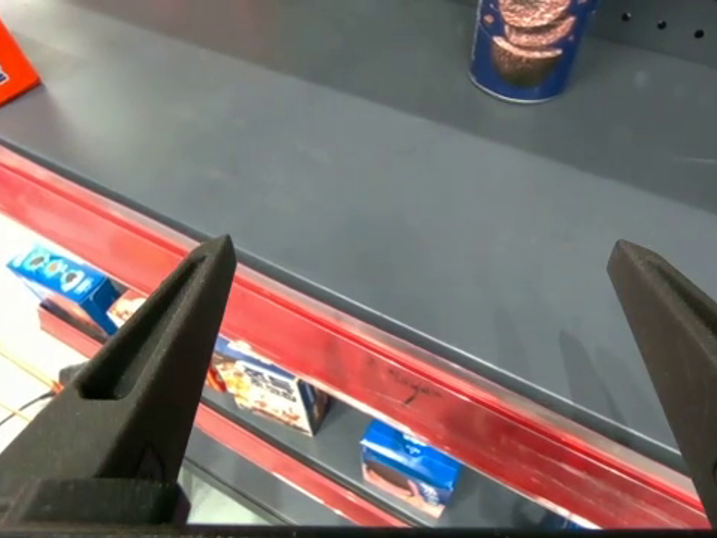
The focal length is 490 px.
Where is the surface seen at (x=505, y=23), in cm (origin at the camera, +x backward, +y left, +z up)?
(-28.9, -9.0, 14.9)

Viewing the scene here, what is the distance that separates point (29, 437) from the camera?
7.3 cm

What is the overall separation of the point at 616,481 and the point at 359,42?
331 millimetres

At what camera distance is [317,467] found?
0.572m

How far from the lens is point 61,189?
11.31 inches

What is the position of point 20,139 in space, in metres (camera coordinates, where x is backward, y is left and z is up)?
(-0.321, 0.213, 0.082)

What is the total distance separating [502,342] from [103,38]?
14.92 inches

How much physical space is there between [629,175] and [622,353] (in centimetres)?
12.2

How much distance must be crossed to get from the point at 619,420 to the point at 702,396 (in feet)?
0.421

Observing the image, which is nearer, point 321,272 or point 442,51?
point 321,272

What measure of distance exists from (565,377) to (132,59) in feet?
1.199

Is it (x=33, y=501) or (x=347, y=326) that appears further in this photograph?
(x=347, y=326)

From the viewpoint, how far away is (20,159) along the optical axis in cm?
30.1

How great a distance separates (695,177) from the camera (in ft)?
0.907

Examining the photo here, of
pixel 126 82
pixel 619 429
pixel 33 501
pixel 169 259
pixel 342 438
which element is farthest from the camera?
pixel 342 438

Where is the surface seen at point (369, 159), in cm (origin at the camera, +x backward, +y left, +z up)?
(-29.6, -0.8, 6.6)

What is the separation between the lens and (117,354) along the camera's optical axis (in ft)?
0.289

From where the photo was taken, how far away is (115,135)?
0.320 meters

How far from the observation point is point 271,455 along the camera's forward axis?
59.3 centimetres

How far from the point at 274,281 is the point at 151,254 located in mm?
74

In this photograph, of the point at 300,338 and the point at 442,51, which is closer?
the point at 300,338

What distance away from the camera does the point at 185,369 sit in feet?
0.315

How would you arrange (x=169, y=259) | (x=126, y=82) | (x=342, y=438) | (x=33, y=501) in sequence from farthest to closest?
1. (x=342, y=438)
2. (x=126, y=82)
3. (x=169, y=259)
4. (x=33, y=501)
